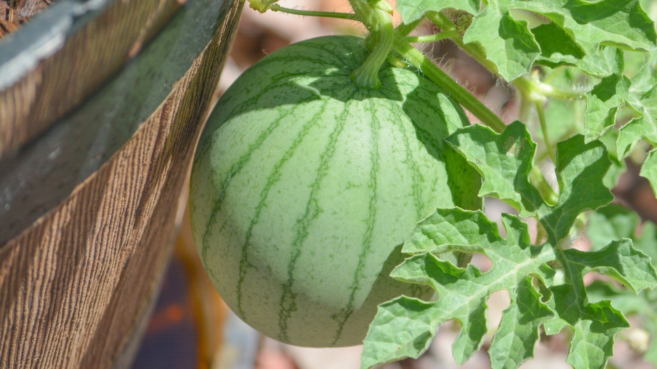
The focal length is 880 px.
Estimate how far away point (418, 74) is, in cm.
38.9
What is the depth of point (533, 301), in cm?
34.8
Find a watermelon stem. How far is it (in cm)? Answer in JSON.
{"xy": [314, 13], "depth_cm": 38.6}
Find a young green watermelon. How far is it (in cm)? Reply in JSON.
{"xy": [321, 188], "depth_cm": 34.0}
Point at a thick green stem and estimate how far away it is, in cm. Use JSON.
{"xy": [446, 84], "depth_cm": 38.9}
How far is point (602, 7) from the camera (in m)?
0.34
